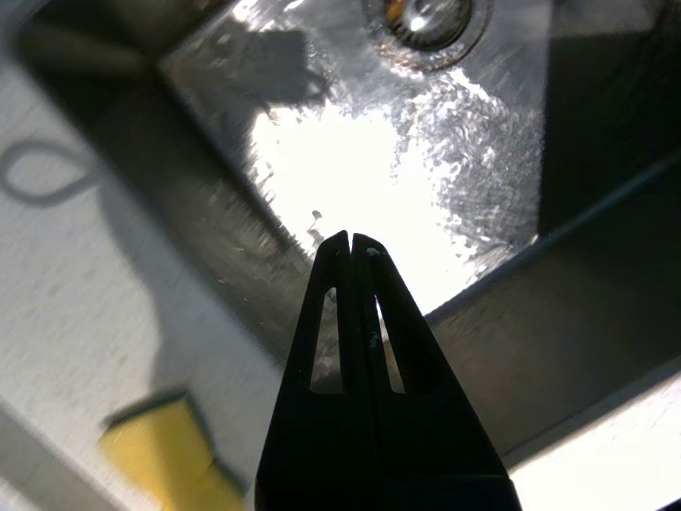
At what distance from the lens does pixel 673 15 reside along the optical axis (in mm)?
462

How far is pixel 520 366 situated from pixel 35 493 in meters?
0.37

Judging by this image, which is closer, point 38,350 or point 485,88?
point 38,350

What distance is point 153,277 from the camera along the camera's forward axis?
0.27 m

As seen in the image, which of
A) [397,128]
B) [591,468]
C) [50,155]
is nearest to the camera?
[50,155]

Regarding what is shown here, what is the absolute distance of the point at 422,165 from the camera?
0.47m

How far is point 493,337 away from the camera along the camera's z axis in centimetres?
45.7

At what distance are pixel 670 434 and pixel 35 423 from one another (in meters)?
0.42

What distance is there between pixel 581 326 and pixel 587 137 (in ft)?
0.65

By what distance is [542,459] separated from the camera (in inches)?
13.16

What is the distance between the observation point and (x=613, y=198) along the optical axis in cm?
49.8

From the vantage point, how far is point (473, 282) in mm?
512

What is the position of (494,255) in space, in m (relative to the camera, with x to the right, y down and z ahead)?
(0.159, 0.000, 0.506)

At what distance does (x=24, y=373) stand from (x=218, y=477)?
0.443 ft

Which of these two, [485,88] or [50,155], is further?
[485,88]

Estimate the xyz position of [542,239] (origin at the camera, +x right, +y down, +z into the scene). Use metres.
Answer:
(0.209, -0.016, 0.509)

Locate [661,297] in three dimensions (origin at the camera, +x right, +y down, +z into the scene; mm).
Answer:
(241, 32, 371)

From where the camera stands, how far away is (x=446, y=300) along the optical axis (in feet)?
1.69

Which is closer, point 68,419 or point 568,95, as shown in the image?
point 68,419

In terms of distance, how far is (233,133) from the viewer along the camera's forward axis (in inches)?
17.34

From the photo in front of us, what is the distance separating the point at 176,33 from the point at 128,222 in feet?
0.72

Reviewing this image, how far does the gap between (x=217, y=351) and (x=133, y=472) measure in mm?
90

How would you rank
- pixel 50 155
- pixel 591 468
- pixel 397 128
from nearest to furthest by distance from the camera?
pixel 50 155
pixel 591 468
pixel 397 128
